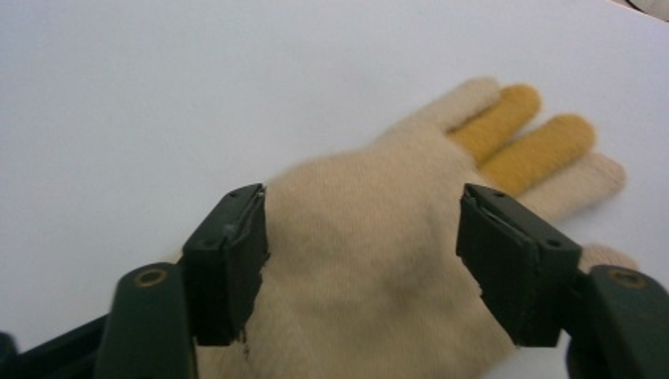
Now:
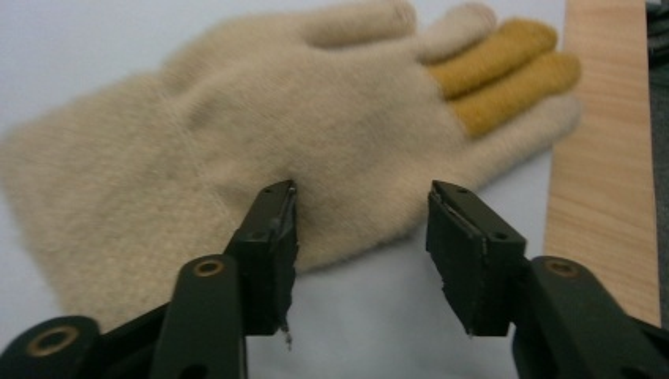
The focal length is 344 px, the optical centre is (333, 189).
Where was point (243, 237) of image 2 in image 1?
on the gripper
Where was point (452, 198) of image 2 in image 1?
on the gripper
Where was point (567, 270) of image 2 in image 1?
on the gripper
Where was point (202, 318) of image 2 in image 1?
on the gripper
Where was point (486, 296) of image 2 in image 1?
on the gripper
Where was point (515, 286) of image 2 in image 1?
on the gripper
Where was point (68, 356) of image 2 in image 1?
on the gripper
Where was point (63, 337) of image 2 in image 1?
on the gripper
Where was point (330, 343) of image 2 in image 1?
out of view
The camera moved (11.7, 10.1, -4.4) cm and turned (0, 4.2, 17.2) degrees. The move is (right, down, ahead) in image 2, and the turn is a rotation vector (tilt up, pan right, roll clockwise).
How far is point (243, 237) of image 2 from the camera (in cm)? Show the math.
In image 1: it moves with the camera, so can't triangulate
Depth by eye ≈ 7.5 cm
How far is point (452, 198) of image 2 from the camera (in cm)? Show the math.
In image 1: it moves with the camera, so can't triangulate
Depth by eye ≈ 9.3 cm
